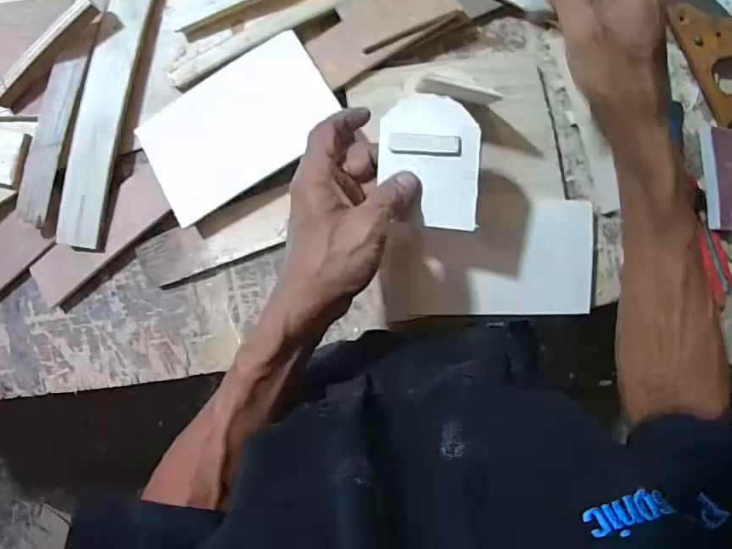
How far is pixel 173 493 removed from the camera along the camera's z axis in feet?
1.060

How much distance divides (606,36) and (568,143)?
0.782 ft

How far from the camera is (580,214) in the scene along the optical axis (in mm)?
432

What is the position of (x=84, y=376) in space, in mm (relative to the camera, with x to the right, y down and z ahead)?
(-278, 101, 459)

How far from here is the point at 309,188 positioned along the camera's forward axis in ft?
1.028

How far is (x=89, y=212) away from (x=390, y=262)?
0.266 meters

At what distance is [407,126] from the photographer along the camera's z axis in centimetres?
34.0

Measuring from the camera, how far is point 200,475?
1.054 feet

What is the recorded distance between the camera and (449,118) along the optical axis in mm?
333

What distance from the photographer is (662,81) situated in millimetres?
231

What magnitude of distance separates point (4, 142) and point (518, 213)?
469mm

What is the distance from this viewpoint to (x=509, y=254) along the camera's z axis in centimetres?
43.3

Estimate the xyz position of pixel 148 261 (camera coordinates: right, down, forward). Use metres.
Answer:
(-0.193, -0.012, 0.439)

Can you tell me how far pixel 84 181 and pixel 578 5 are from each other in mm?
405

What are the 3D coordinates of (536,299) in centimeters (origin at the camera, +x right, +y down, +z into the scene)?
(14.8, 2.1, 43.7)

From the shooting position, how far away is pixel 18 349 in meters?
0.454
